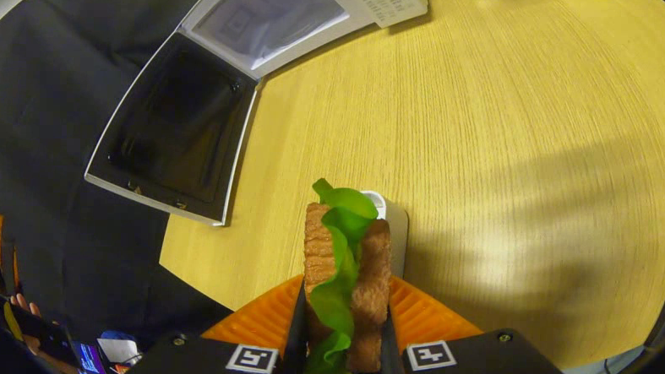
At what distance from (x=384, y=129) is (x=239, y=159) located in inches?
10.52

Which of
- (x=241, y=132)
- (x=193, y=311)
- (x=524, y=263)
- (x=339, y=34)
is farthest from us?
(x=193, y=311)

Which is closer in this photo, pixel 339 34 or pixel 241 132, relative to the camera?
pixel 339 34

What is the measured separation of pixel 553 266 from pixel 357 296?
150 millimetres

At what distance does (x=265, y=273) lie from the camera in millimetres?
309

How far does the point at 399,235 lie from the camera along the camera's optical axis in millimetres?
210

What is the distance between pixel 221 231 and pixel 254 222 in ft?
0.292

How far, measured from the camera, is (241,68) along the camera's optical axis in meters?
0.470

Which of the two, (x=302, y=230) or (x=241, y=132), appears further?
(x=241, y=132)

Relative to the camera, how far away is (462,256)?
0.188 metres

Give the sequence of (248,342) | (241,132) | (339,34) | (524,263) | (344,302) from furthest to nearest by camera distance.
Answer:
1. (241,132)
2. (339,34)
3. (524,263)
4. (344,302)
5. (248,342)

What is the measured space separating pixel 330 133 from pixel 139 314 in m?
1.083

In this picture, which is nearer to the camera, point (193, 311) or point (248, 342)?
point (248, 342)

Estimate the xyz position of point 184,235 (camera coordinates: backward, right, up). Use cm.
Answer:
(-49.6, -30.7, -12.2)

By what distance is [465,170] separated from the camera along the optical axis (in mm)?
210

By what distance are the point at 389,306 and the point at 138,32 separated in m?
1.161

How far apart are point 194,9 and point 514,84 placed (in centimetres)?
47.6

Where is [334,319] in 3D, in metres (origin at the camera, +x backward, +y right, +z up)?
(-0.099, 0.000, -0.062)

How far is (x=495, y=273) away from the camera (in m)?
0.166

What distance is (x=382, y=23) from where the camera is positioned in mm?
314

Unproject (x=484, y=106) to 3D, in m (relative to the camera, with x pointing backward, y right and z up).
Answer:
(-0.215, 0.144, 0.083)

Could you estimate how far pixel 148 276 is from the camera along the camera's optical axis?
2.727ft

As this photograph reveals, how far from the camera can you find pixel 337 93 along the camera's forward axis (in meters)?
0.352
